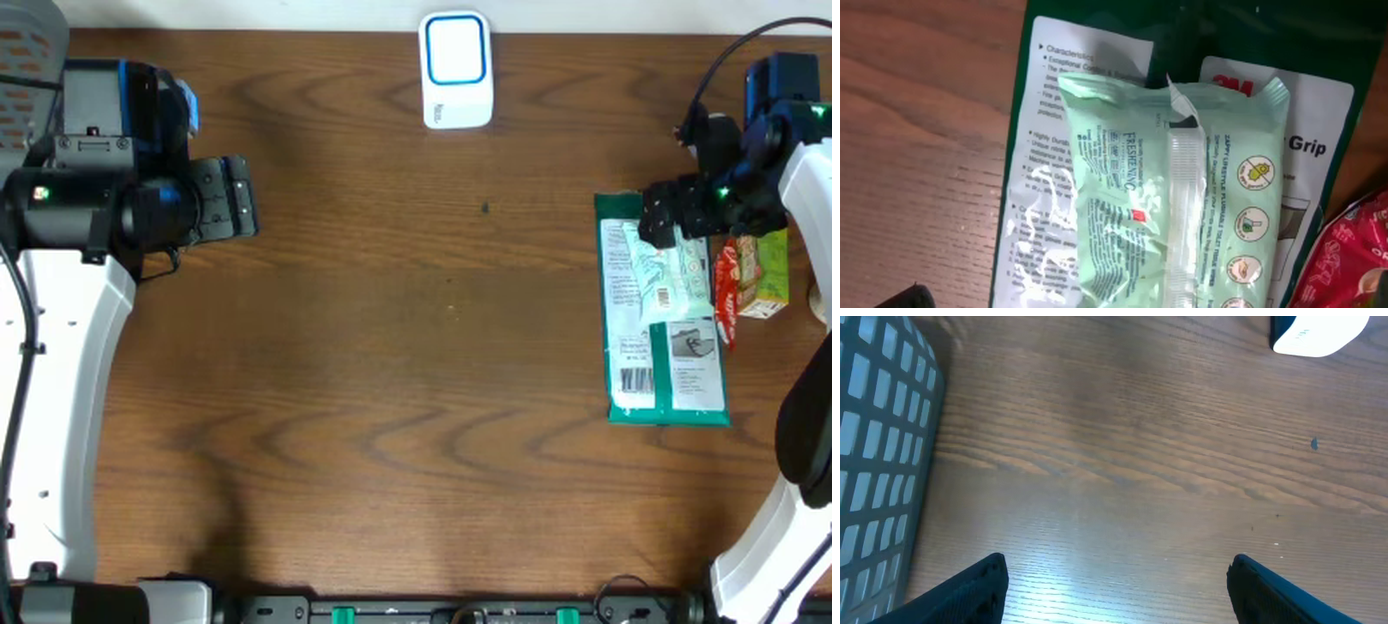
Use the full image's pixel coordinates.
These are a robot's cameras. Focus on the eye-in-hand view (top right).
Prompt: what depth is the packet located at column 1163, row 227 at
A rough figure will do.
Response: around 15 cm

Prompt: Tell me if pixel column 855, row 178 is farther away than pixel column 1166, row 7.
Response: yes

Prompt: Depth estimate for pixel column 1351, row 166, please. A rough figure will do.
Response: around 17 cm

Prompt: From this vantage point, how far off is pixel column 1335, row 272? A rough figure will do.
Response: around 17 cm

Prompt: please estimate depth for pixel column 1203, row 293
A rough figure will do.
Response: around 16 cm

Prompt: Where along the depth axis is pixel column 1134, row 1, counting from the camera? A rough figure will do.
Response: around 17 cm

